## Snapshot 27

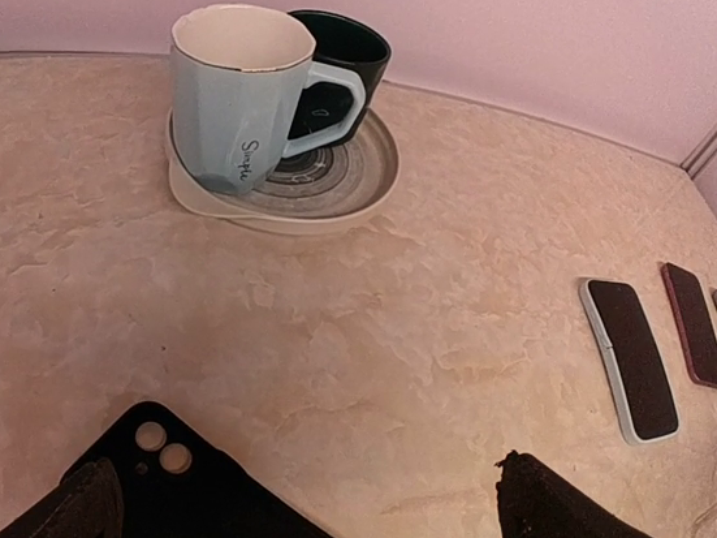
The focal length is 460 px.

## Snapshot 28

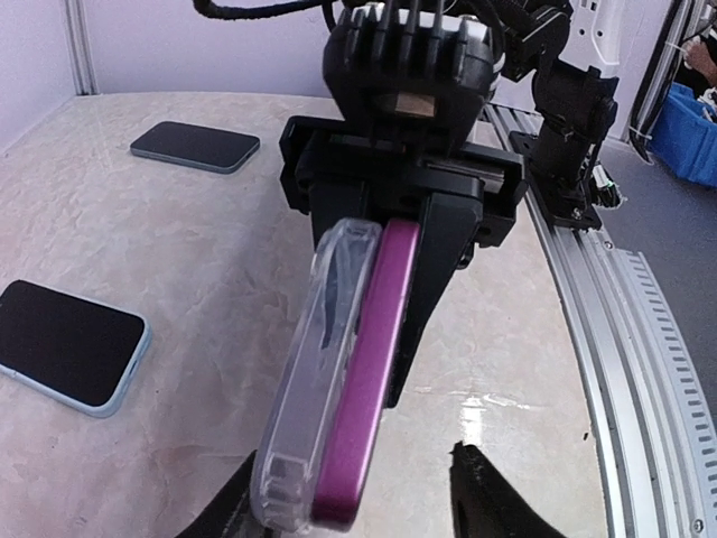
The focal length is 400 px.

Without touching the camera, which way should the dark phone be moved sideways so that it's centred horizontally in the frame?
Right
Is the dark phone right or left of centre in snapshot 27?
Right
